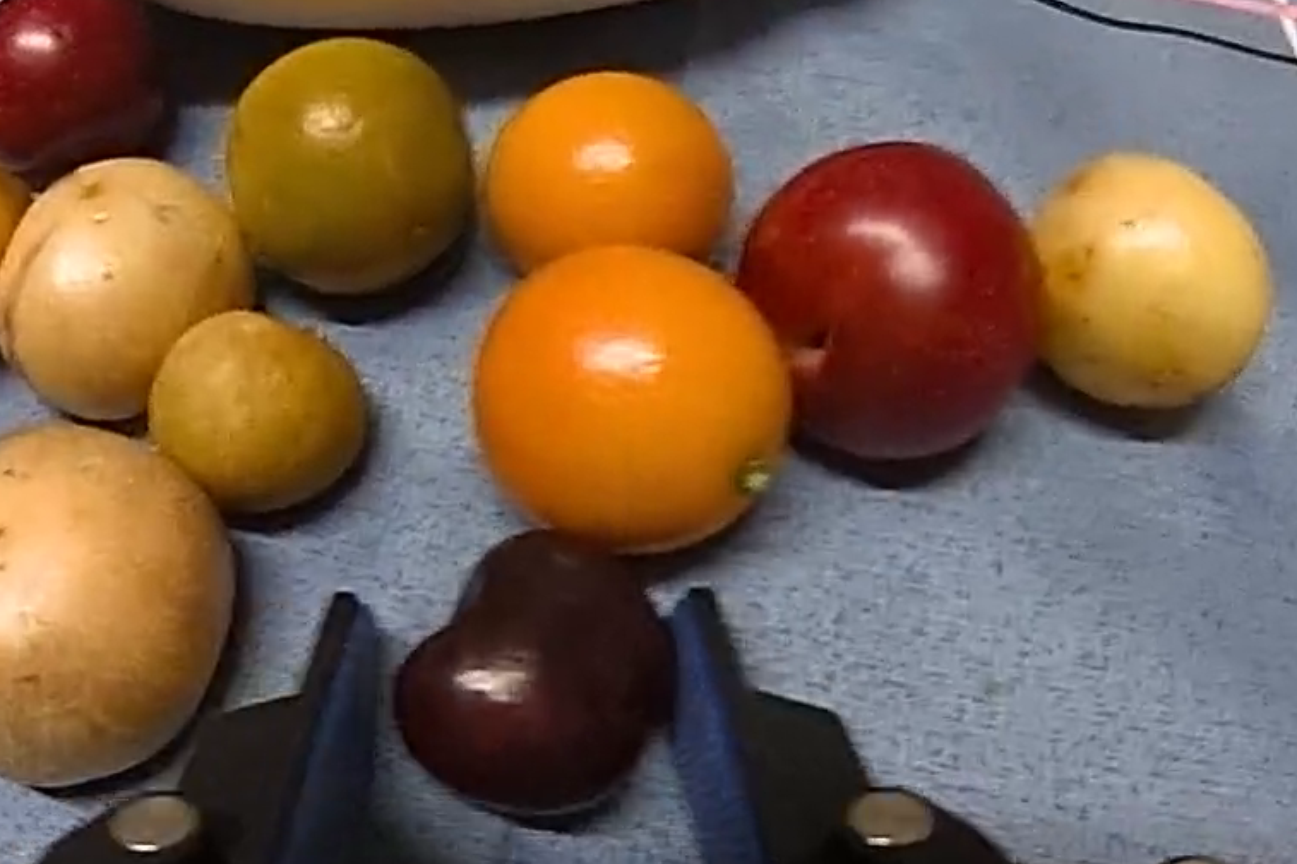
Going left to right through the image, is the orange fruit at <629, 386> the first of the orange fruit at <629, 386> and the tan round fruit at <69, 580> you would count? No.
To get rid of the tan round fruit at <69, 580> with a single half-width crop, which side should I cut away, left or right? Left.
